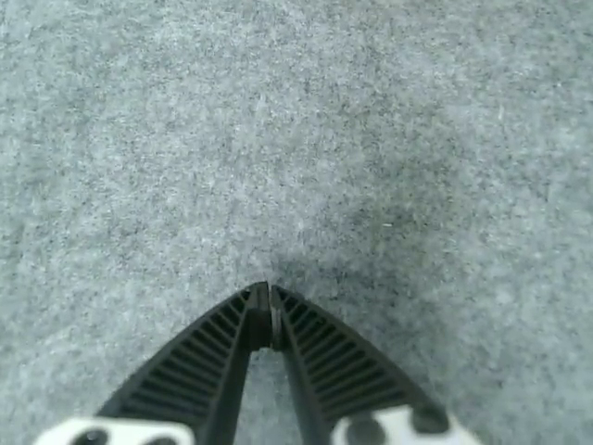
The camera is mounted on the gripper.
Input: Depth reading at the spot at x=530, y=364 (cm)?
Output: Roughly 15.6cm.
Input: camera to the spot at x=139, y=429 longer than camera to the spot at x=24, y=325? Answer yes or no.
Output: No.
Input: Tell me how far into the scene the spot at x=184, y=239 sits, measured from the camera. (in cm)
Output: Roughly 16.5cm.
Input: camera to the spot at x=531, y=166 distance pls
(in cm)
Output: Roughly 18.2cm.
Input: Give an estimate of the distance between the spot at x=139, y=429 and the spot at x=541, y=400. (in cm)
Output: Roughly 14.5cm.
